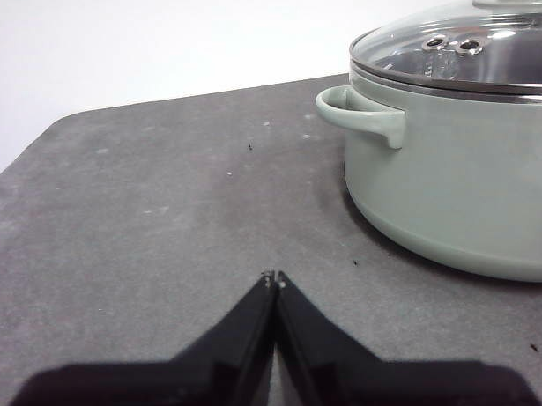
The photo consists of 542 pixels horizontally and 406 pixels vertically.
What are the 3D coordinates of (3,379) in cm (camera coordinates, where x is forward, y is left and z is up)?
(25.6, 17.1, -11.3)

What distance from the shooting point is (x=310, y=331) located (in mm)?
90

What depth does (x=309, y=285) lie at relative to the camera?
11.60 inches

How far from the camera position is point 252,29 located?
0.721 m

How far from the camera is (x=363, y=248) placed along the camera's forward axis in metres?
0.322

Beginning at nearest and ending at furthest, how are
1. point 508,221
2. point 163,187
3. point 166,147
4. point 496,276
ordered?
point 508,221 → point 496,276 → point 163,187 → point 166,147

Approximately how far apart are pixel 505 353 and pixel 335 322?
0.324 feet

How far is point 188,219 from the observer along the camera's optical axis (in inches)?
15.34

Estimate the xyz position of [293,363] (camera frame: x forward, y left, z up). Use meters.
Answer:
(0.091, -0.005, -0.036)

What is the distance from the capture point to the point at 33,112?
739mm

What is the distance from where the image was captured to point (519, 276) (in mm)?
248

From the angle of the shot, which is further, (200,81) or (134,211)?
(200,81)

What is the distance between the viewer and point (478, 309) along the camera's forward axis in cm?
25.8

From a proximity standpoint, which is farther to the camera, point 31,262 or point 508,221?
point 31,262

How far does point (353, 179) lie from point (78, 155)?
0.420 meters

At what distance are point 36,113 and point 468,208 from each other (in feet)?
2.498

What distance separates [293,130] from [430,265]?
1.007 ft
